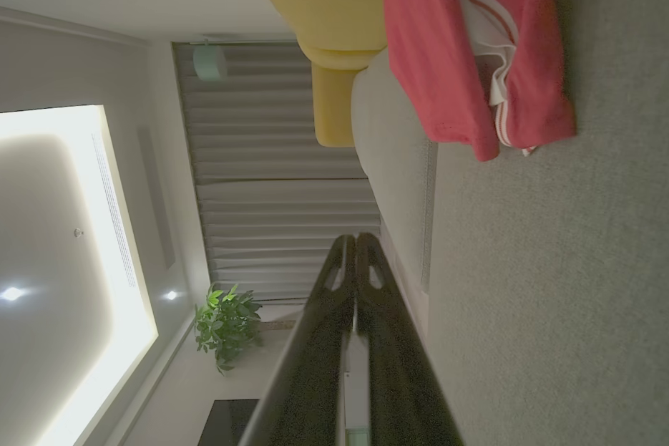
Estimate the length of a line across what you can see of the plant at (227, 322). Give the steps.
True span ≈ 75.7 cm
Opposite edges: (226, 294), (229, 370)
Span in pixels = √((229 - 226)² + (370 - 294)²) = 76 px
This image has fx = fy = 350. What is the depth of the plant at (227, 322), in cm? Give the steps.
Depth = focal length × true span / span in pixels = 350 × 75.7 / 76 = 348.6 cm
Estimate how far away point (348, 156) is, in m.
3.945
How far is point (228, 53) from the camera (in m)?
3.561
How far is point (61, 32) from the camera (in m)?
2.373
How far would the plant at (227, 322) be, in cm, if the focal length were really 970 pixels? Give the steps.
Depth = focal length × true span / span in pixels = 970 × 75.7 / 76 = 966.2 cm
